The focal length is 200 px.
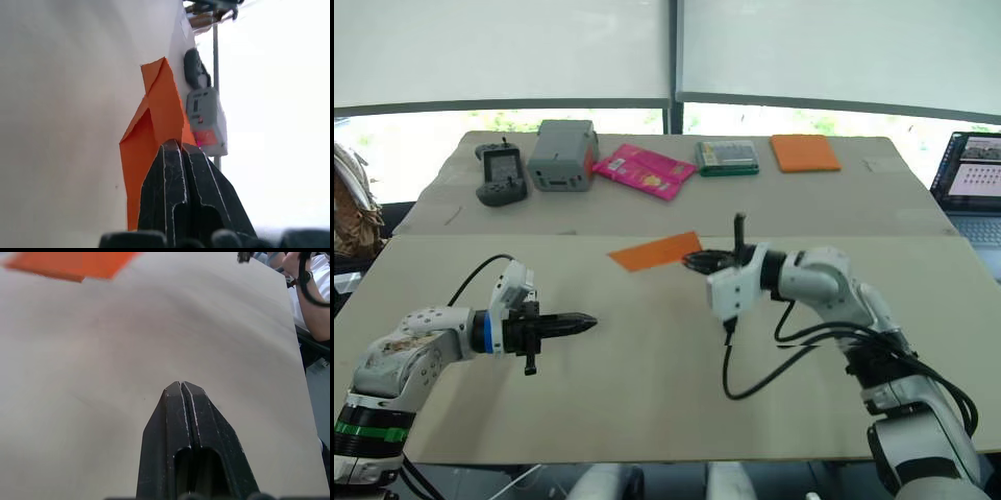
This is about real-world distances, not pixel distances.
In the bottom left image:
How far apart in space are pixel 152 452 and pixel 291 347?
35.1cm

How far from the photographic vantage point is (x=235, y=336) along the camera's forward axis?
0.946 ft

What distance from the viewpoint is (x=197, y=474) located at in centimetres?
6.3

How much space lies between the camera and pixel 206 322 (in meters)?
0.286

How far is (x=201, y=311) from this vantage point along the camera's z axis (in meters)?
0.303

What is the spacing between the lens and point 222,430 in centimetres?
6.5

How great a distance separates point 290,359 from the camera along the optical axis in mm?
301

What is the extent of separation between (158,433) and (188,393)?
2.2 cm

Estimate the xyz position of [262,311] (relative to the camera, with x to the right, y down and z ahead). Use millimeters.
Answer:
(189, -125, 391)

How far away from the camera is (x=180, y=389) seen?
8.2cm

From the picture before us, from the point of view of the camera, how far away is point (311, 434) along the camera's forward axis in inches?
8.37

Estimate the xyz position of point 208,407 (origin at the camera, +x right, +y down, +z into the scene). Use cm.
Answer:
(1.5, 1.1, 7.2)

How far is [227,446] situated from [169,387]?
1.34 inches

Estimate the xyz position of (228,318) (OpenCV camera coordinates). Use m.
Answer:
(0.098, -0.088, 0.315)
